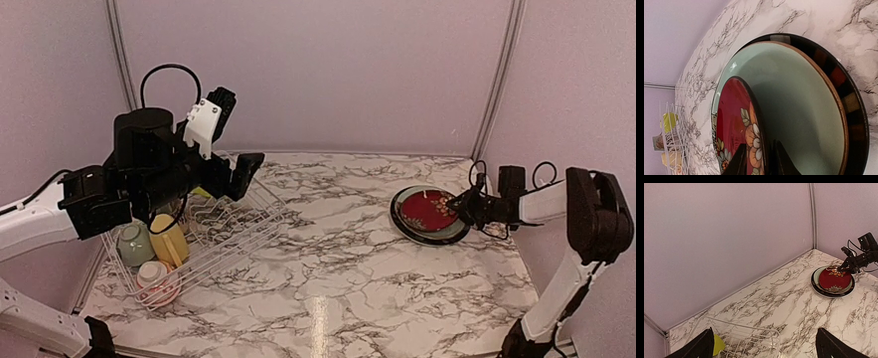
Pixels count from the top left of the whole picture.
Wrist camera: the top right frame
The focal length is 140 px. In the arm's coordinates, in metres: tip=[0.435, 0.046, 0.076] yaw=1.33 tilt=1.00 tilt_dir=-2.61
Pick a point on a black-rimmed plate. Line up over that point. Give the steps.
Black-rimmed plate: at (854, 104)
Going straight down, the gripper lands at: (789, 138)
Offset right in the image ≈ 0.065 m
Offset up in the image ≈ 0.030 m
Image right, in the arm's axes = (cos(yaw), sin(yaw)) = (cos(1.33), sin(1.33)) = (0.238, 0.971)
Image up, in the arm's axes = (-sin(yaw), cos(yaw)) = (-0.971, 0.238)
Move = offset right × image right + offset up × image up = 0.065 × (0.238, 0.971) + 0.030 × (-0.971, 0.238) = (-0.014, 0.070) m
Target = tip + move = (0.435, 0.046) + (-0.014, 0.070) = (0.421, 0.116) m
Length of the move = √((-0.014)² + 0.070²) = 0.071 m
Lined up already (within 0.02 m)? 0.071 ≥ 0.02, so no
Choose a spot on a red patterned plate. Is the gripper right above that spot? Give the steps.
Red patterned plate: at (732, 128)
Going straight down, the gripper lands at: (789, 138)
Offset right in the image ≈ -0.063 m
Offset up in the image ≈ 0.007 m
Image right, in the arm's axes = (cos(yaw), sin(yaw)) = (cos(1.33), sin(1.33)) = (0.238, 0.971)
Image up, in the arm's axes = (-sin(yaw), cos(yaw)) = (-0.971, 0.238)
Move = offset right × image right + offset up × image up = -0.063 × (0.238, 0.971) + 0.007 × (-0.971, 0.238) = (-0.022, -0.060) m
Target = tip + move = (0.435, 0.046) + (-0.022, -0.060) = (0.413, -0.014) m
Length of the move = √((-0.022)² + (-0.060)²) = 0.064 m
Lined up (within 0.02 m)? 0.064 ≥ 0.02, so no
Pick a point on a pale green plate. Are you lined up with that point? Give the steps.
Pale green plate: at (799, 112)
Going straight down, the gripper lands at: (789, 138)
Offset right in the image ≈ 0.015 m
Offset up in the image ≈ 0.026 m
Image right, in the arm's axes = (cos(yaw), sin(yaw)) = (cos(1.33), sin(1.33)) = (0.238, 0.971)
Image up, in the arm's axes = (-sin(yaw), cos(yaw)) = (-0.971, 0.238)
Move = offset right × image right + offset up × image up = 0.015 × (0.238, 0.971) + 0.026 × (-0.971, 0.238) = (-0.022, 0.021) m
Target = tip + move = (0.435, 0.046) + (-0.022, 0.021) = (0.413, 0.067) m
Length of the move = √((-0.022)² + 0.021²) = 0.030 m
Lined up (within 0.02 m)? 0.030 ≥ 0.02, so no
